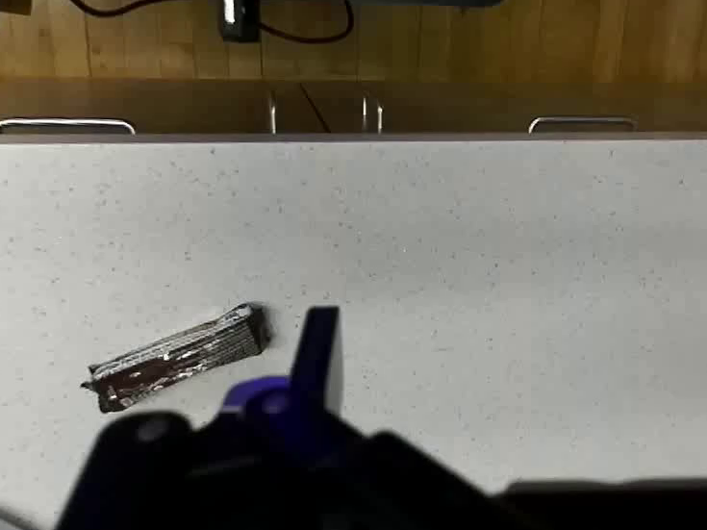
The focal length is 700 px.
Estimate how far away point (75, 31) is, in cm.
122.8
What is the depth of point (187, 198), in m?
0.47
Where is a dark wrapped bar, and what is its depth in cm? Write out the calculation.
Location: (175, 360)
Edges: (94, 393), (268, 321)
Size in the image = √((268 - 94)² + (393 - 321)²) = 188 px
Physical size ≈ 12.5 cm
Depth = focal length · physical size / size in the image = 700 · 12.5 / 188 = 46.5 cm
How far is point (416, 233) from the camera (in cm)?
50.6
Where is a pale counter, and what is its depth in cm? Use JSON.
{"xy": [469, 221], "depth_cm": 51.2}
